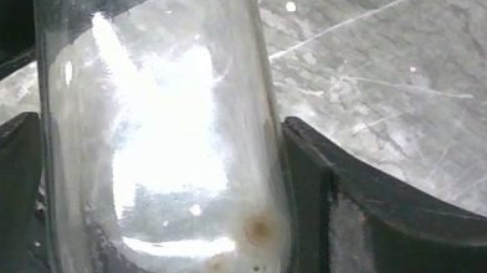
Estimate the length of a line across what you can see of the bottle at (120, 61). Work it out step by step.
Real size ≈ 5.6 cm
Endpoints: (38, 66), (266, 54)
Size in the image = √((266 − 38)² + (66 − 54)²) = 228 px
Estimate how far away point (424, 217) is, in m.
0.07
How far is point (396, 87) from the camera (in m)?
0.39
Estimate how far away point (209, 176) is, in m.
0.12
